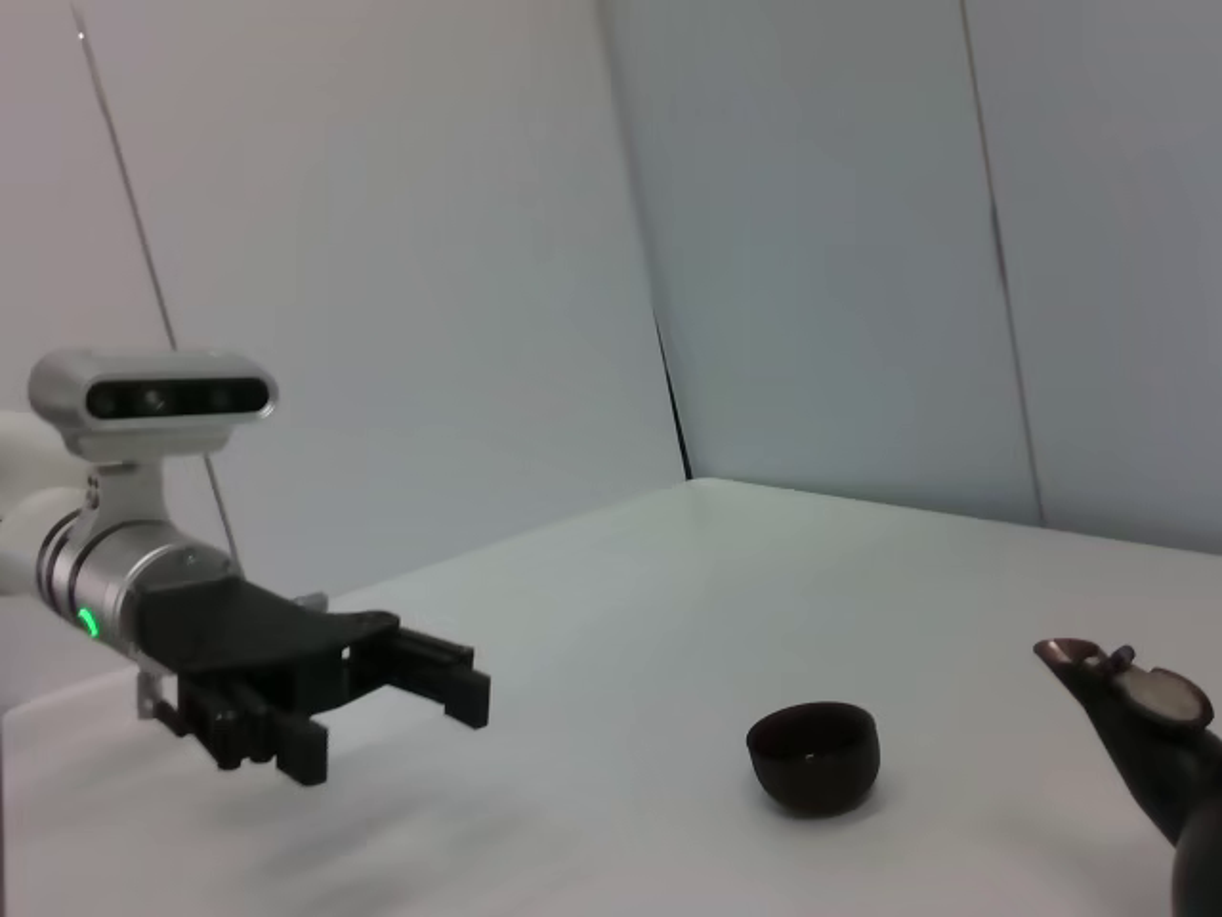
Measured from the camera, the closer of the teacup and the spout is the spout.
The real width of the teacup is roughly 4.9 centimeters.
